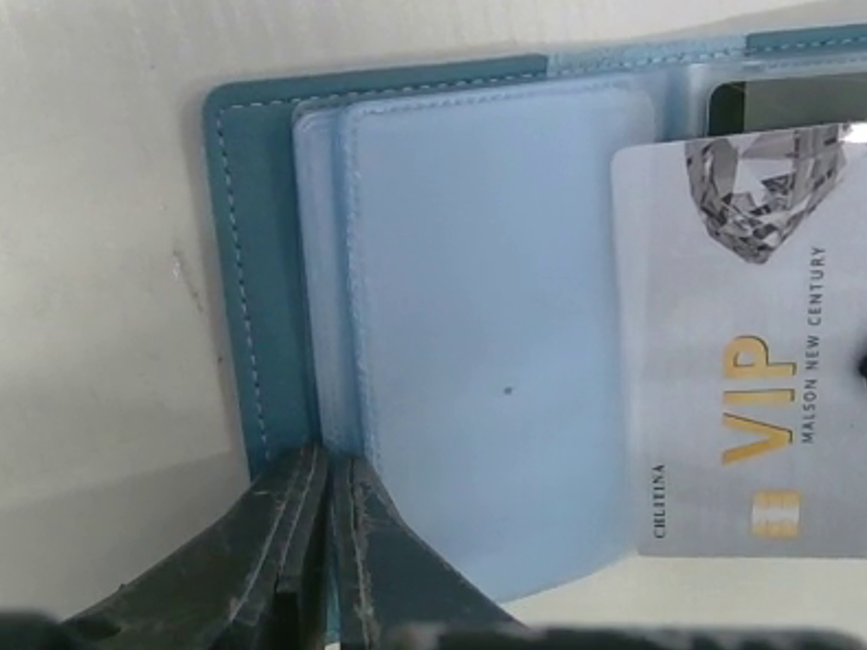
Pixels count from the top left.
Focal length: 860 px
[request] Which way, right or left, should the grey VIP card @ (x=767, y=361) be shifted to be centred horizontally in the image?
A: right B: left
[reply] B
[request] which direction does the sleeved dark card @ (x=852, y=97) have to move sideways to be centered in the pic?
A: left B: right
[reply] A
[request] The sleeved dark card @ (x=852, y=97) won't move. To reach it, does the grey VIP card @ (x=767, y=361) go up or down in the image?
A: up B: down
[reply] A
